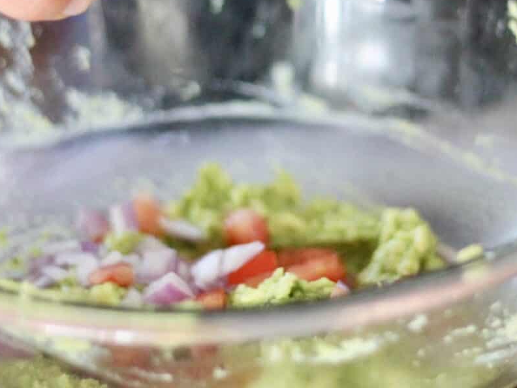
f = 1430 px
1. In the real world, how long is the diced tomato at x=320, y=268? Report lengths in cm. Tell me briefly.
It's 2.2 centimeters long.
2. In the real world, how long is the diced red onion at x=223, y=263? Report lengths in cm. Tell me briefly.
It's 2.9 centimeters long.
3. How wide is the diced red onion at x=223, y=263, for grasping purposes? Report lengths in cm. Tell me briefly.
I'd put it at 1.0 centimeters.
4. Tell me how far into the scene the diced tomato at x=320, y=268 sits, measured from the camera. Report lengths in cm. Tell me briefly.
Roughly 52.7 centimeters from the viewpoint.
